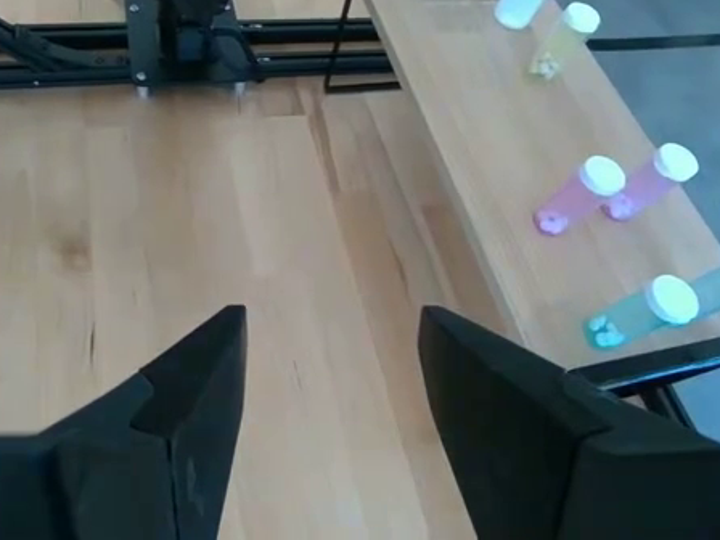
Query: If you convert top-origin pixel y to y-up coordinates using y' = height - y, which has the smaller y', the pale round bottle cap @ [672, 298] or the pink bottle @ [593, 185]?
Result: the pale round bottle cap
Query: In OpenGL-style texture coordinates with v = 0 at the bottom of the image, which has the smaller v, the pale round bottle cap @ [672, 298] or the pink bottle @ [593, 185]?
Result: the pale round bottle cap
